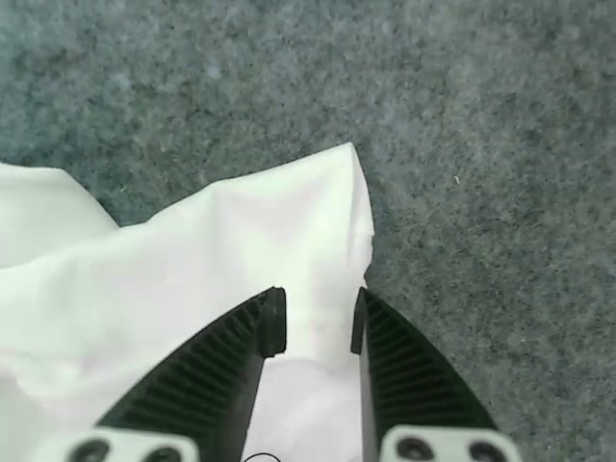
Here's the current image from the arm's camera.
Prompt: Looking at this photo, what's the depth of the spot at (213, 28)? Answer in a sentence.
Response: The spot at (213, 28) has a depth from the camera of 136 mm.

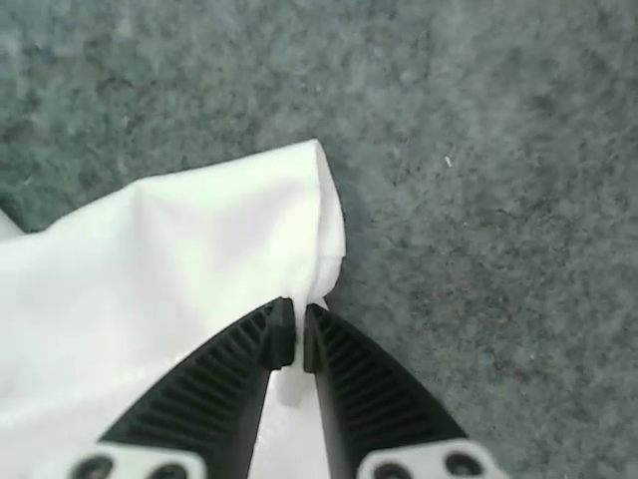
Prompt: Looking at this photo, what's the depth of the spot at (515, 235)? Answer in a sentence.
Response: The spot at (515, 235) has a depth from the camera of 134 mm.

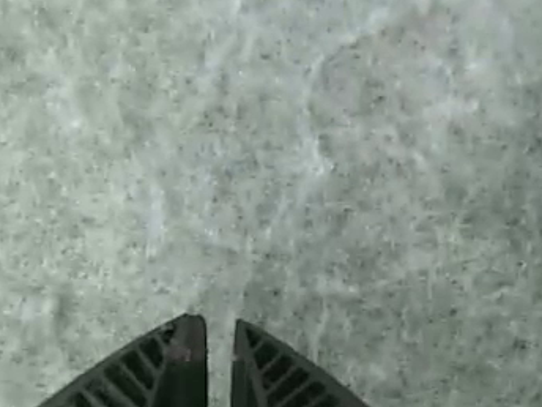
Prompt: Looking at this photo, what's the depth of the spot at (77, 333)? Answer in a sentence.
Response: The spot at (77, 333) has a depth from the camera of 138 mm.

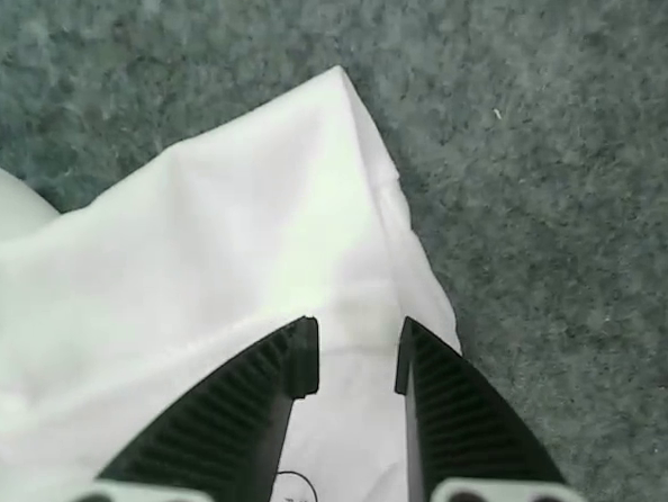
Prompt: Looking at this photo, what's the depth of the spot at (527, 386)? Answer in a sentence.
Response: The spot at (527, 386) has a depth from the camera of 161 mm.

